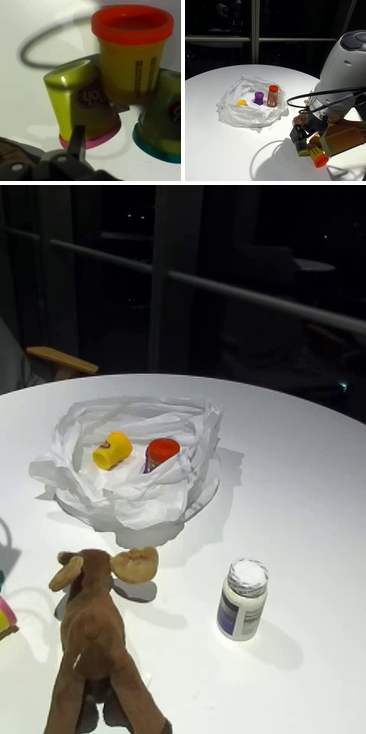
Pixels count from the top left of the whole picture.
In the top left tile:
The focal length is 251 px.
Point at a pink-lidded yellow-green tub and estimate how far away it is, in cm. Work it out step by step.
Position in the image: (69, 101)
Opposite edges: (54, 112), (106, 97)
Apparent size = sqrt((106 - 54)^2 + (112 - 97)^2) = 54 px
Actual size ≈ 3.9 cm
Depth = focal length * actual size / apparent size = 251 * 3.9 / 54 = 18.1 cm
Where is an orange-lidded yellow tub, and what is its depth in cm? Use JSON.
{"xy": [131, 67], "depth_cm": 15.6}
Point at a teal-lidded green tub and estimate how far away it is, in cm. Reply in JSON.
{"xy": [177, 112], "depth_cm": 17.1}
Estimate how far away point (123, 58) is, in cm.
15.2
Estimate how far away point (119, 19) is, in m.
0.169
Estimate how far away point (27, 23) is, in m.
0.190
